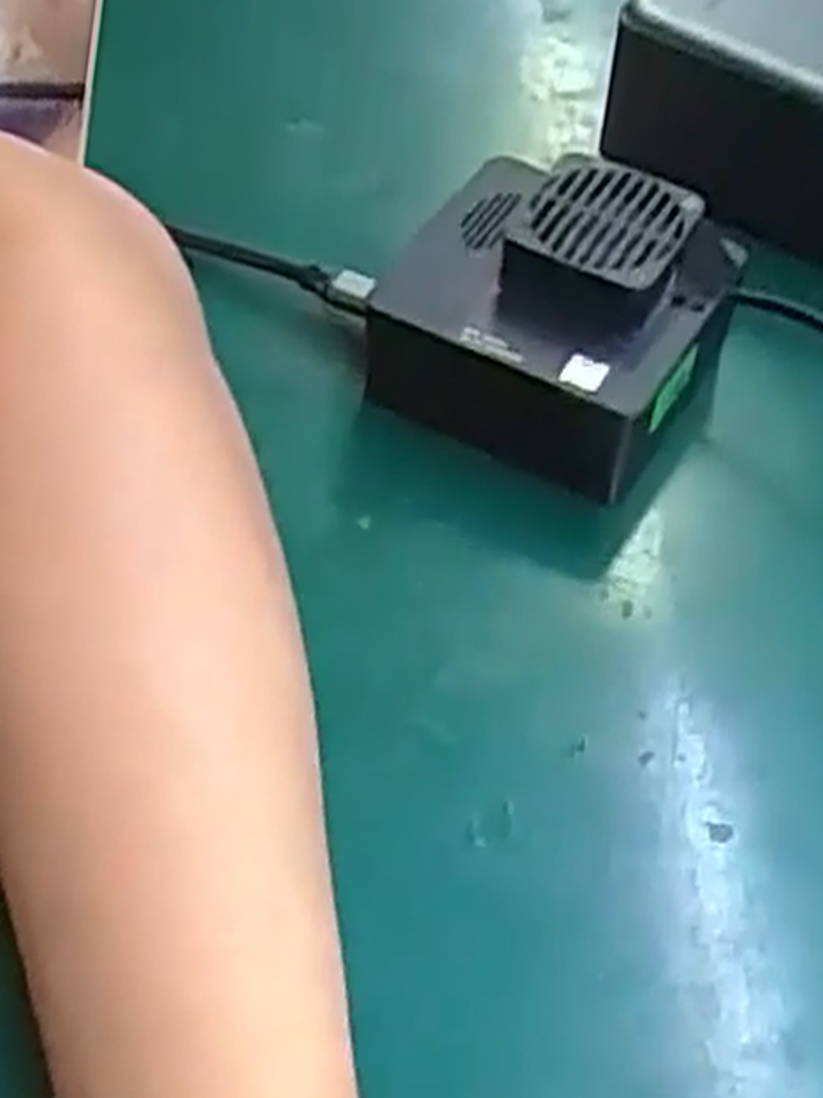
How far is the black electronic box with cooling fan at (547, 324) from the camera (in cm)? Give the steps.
Edge pixels: (407, 242), (705, 373)
Physical span ≈ 8.4 cm
Span in pixels = √((705 − 407)² + (373 − 242)²) = 326 px
Focal length ≈ 1410 px
Depth = focal length × physical span / span in pixels = 1410 × 8.4 / 326 = 36.3 cm
